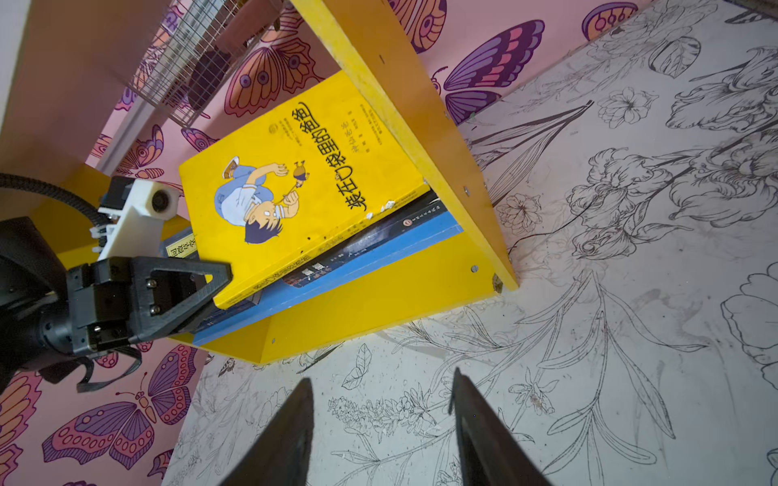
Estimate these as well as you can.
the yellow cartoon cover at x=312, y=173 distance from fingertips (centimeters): 19.8
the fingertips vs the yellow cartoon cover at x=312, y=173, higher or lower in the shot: lower
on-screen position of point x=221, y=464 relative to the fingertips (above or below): below
